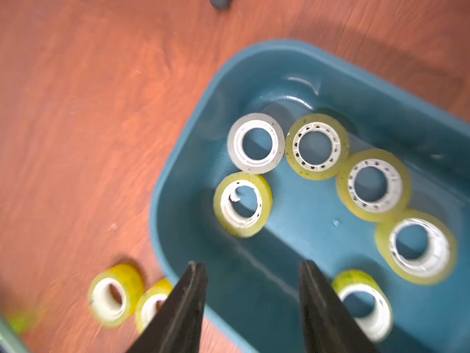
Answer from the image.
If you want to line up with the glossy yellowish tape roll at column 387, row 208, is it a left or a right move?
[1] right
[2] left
[1] right
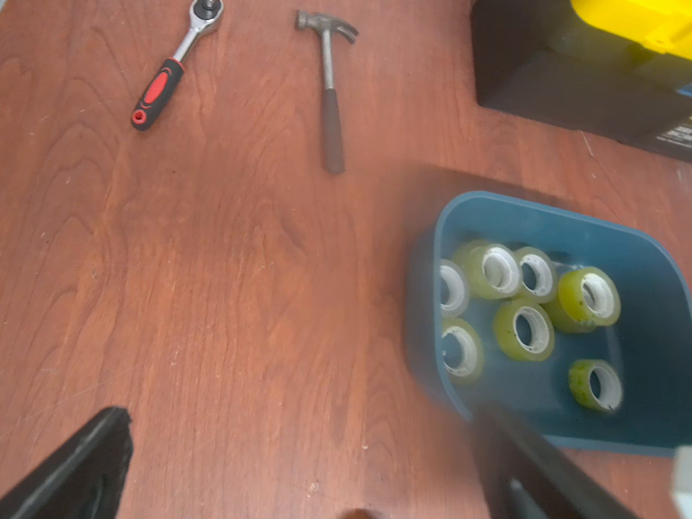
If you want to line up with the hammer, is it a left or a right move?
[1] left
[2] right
[2] right
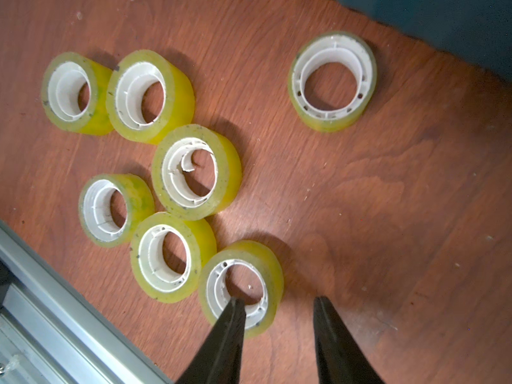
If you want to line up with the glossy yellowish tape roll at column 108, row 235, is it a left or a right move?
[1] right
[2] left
[2] left
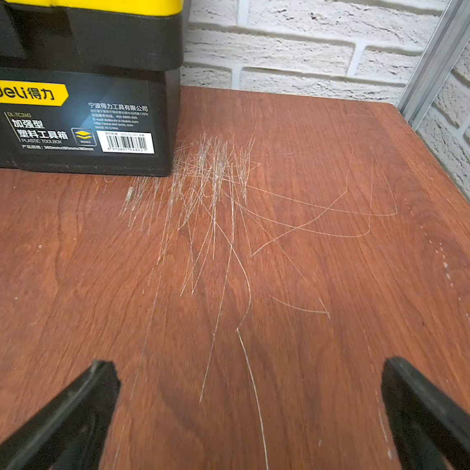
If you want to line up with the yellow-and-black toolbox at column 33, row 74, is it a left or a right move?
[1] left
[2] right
[1] left
